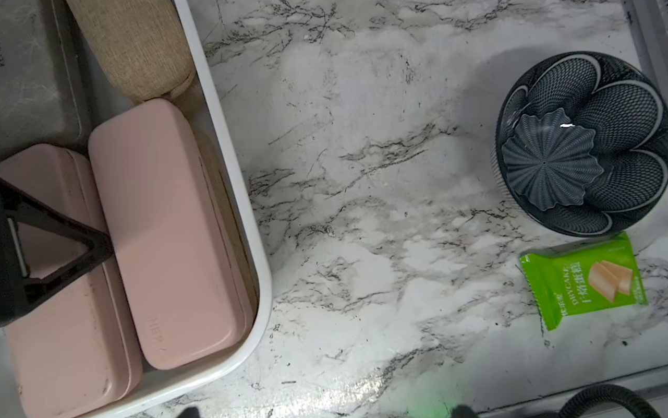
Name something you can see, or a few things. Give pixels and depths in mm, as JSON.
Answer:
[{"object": "white bin", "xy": [175, 391], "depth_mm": 215}, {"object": "grey case", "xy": [0, 38], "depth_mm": 245}, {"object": "tan case", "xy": [115, 4], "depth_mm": 243}, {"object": "dark patterned bowl", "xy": [587, 146], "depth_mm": 277}]

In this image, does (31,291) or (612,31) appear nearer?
(31,291)

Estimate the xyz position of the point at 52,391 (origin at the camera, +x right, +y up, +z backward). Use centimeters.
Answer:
(-17.7, -10.7, -21.0)

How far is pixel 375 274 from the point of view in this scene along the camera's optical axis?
0.952ft

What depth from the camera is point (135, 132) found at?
0.241 m

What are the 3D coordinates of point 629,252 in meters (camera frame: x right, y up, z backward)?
(0.228, -0.032, -0.273)

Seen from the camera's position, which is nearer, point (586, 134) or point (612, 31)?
point (586, 134)

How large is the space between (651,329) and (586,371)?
61 millimetres

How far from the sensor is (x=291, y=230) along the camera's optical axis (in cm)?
29.7

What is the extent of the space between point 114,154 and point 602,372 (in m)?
0.398

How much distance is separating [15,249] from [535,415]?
1.170 ft

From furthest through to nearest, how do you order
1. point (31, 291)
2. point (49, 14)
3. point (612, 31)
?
point (612, 31) > point (49, 14) > point (31, 291)

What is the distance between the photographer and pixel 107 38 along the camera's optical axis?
0.240 m

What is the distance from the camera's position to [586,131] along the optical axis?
27.7 cm

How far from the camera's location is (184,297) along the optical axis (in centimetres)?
22.3

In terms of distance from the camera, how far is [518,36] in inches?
12.32

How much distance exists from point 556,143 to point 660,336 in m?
0.167

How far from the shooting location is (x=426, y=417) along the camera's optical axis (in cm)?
27.5
